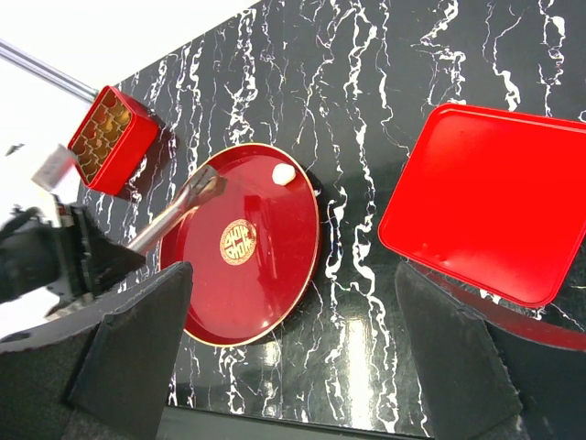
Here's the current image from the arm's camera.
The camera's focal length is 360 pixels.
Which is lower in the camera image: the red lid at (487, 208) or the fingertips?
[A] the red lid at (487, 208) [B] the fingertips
[B] the fingertips
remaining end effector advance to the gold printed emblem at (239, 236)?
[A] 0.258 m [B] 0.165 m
[A] 0.258 m
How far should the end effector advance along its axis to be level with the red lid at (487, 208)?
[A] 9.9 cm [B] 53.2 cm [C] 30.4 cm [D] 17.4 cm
[D] 17.4 cm
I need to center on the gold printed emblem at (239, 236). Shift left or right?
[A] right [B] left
[B] left
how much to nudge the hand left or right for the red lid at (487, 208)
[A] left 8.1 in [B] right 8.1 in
[B] right 8.1 in
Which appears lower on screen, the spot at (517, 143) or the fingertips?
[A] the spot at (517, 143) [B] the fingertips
[B] the fingertips
